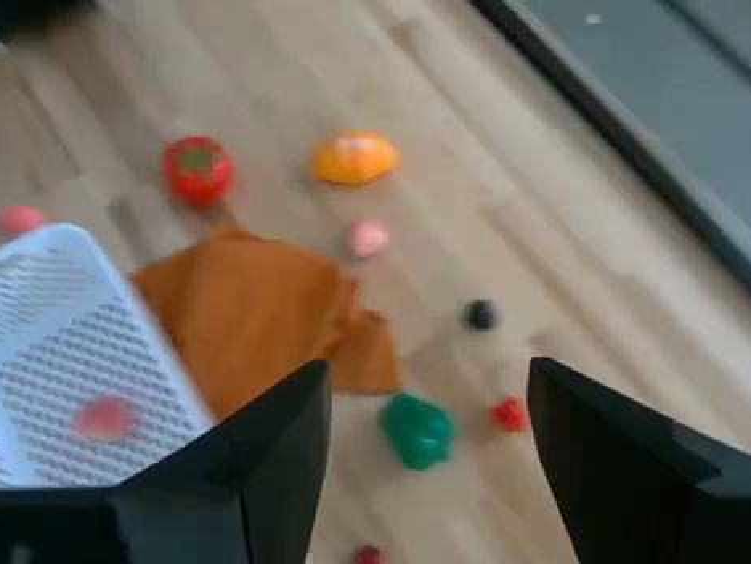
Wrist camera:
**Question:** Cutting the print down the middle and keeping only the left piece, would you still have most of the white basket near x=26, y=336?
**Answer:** yes

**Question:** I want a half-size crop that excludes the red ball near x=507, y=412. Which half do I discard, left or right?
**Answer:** right

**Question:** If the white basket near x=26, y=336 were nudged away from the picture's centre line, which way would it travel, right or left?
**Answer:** left

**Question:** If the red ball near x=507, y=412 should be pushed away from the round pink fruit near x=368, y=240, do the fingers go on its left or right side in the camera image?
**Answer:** left

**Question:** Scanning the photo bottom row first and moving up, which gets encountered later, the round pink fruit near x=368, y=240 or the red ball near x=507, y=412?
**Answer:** the round pink fruit

